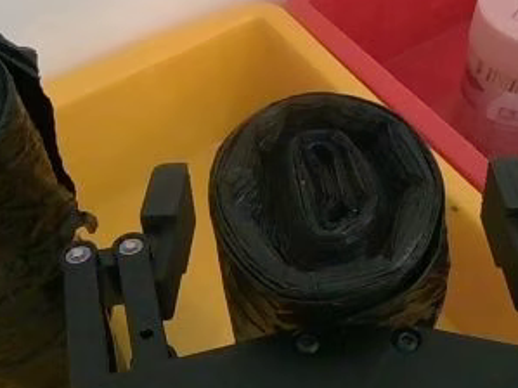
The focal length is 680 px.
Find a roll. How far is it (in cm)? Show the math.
Position in the image: (324, 217)
Edge pixels: (212, 222), (445, 204)
Span in the image = sqrt((445 - 212)^2 + (222 - 204)^2) = 234 px
Physical span: about 4.1 cm
Depth = focal length * physical span / span in the image = 680 * 4.1 / 234 = 11.9 cm
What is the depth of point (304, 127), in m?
0.132
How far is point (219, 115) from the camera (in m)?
0.317
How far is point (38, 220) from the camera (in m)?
0.161
